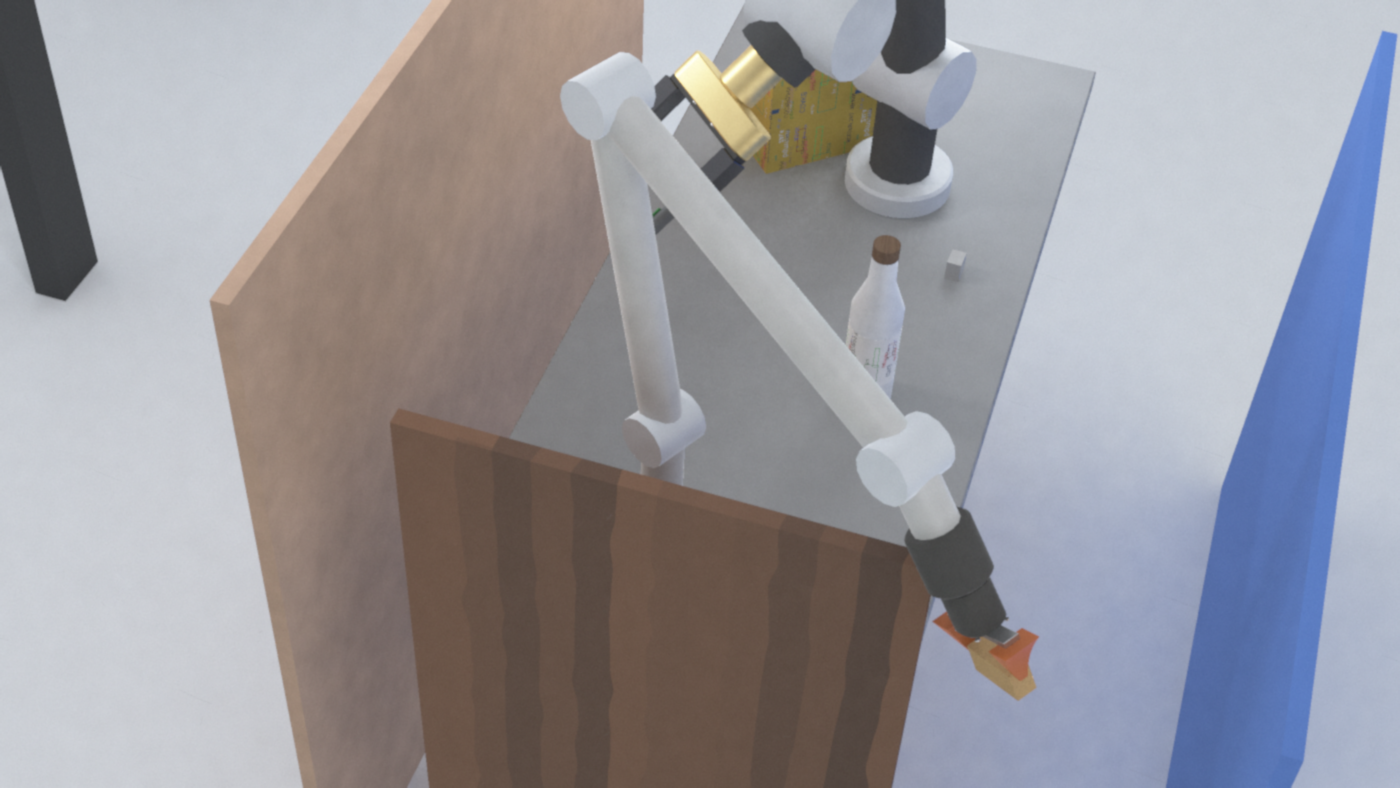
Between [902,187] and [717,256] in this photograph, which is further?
[902,187]

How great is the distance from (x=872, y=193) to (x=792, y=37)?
56.1 centimetres

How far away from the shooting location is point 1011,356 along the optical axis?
3.411 m

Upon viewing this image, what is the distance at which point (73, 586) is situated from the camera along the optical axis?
2.981 metres

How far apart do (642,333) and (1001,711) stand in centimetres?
123.6

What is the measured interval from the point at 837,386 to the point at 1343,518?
1.777 meters

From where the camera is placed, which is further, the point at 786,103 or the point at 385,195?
the point at 786,103

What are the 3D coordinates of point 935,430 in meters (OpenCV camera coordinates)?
(0.201, 0.031, 1.674)

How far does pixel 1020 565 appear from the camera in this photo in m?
3.085

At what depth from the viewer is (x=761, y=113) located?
2505mm

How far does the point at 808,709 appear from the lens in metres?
1.952

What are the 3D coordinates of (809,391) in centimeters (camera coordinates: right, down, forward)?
(12.7, -0.3, 227.8)

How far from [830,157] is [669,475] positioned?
2.365ft

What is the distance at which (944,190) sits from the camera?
249.4 centimetres

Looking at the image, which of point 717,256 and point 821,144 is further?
point 821,144

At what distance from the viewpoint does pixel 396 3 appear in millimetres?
4064

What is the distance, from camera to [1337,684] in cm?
295.0
